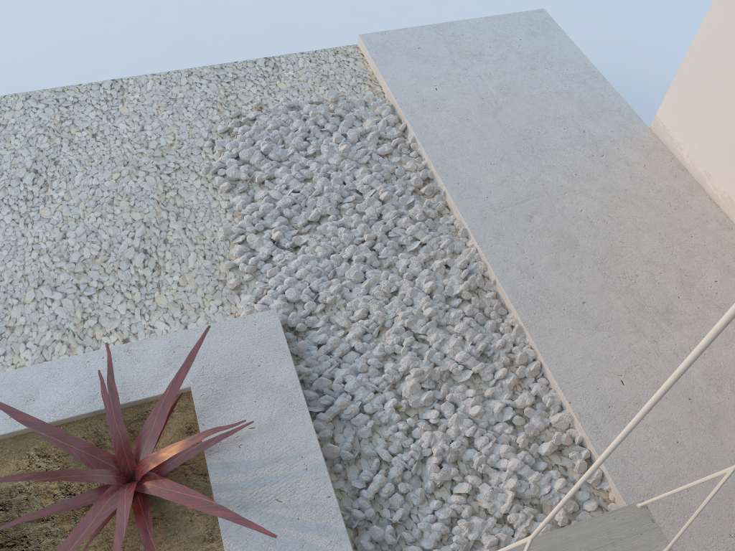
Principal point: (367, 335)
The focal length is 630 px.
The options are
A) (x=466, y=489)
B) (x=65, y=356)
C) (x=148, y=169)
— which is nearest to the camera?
(x=466, y=489)

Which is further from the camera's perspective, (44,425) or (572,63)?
(572,63)

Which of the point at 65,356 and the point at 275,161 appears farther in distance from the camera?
the point at 275,161

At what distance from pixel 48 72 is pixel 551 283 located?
354 centimetres

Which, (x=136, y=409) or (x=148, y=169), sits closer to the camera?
(x=136, y=409)

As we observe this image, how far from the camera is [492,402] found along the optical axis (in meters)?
2.12

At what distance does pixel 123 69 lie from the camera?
413 centimetres

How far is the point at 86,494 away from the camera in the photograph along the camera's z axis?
1770 mm

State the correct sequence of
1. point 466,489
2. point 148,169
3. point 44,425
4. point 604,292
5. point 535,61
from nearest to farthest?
point 44,425 < point 466,489 < point 604,292 < point 148,169 < point 535,61

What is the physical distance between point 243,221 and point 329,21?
108 inches

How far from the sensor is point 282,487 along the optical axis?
1.82 metres

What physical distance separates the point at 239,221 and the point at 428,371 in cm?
101

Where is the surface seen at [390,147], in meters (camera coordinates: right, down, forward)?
(0.10, -0.83, 2.81)

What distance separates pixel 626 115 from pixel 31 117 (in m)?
2.73

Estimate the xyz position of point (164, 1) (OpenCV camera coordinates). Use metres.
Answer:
(-1.47, -2.42, 4.60)

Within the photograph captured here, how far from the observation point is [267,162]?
8.92ft

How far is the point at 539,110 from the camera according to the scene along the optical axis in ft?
9.76

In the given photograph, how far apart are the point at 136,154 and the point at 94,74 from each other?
178 centimetres

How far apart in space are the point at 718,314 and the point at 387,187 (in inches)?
53.6

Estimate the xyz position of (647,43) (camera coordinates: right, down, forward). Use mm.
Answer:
(2037, -2128, 4617)

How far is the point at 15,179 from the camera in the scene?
2.62m

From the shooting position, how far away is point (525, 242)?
2495 mm

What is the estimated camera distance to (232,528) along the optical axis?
175 centimetres
